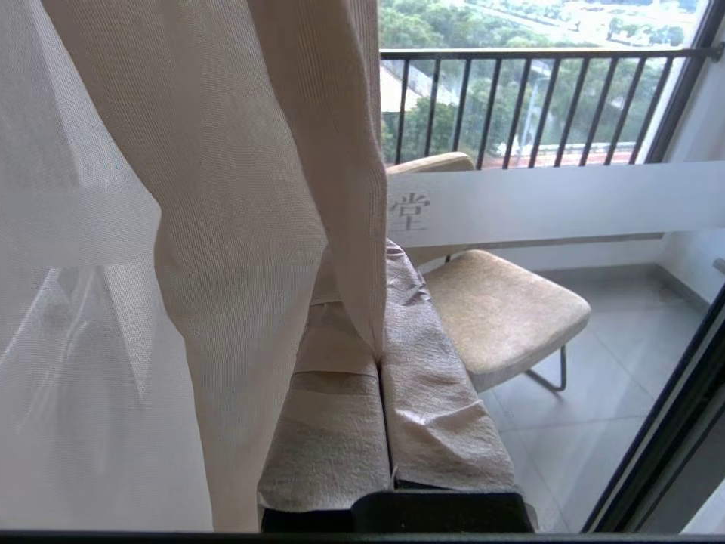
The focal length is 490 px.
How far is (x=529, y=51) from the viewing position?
201.0 cm

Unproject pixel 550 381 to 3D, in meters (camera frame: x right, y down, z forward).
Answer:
(0.716, 0.429, 1.958)

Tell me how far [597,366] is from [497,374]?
2.593 ft

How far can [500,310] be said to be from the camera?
1695mm

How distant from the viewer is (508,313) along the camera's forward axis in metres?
1.68

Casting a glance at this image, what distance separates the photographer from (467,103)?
2053 mm

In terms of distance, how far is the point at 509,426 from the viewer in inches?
69.62

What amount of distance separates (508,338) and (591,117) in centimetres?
117.4

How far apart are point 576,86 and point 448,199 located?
198.7 cm

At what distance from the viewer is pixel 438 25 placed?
189.6cm

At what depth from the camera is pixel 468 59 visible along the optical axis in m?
1.97

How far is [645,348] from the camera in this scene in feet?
7.04

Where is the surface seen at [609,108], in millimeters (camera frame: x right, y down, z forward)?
(1031, -684, 2187)

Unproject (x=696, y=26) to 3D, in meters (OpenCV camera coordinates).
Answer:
(1.346, -0.993, 2.143)

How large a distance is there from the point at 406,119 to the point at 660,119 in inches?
43.40

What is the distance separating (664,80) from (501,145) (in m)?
0.72

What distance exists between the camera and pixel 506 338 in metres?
1.58

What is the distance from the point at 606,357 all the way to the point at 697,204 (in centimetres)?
178.9
